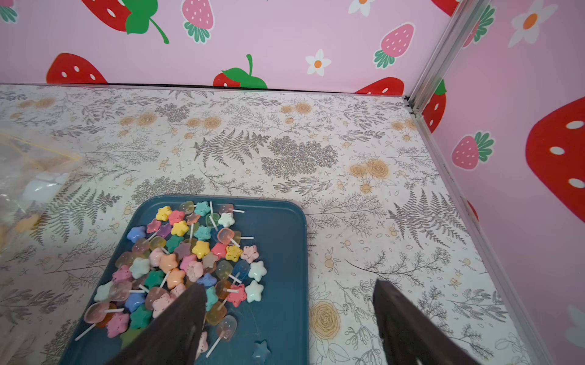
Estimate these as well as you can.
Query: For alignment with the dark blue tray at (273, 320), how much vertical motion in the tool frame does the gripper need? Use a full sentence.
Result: In the wrist camera image, the vertical offset of the dark blue tray from the gripper's pointing line is 6.9 inches down.
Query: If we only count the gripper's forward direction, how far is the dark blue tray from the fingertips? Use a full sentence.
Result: Counting only the direction the gripper points, the dark blue tray is ahead of the jaw tips by 3.7 inches.
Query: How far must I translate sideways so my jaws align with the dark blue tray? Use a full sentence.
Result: Compared with the fingertips, the dark blue tray sits off to the side by 0.8 inches left.
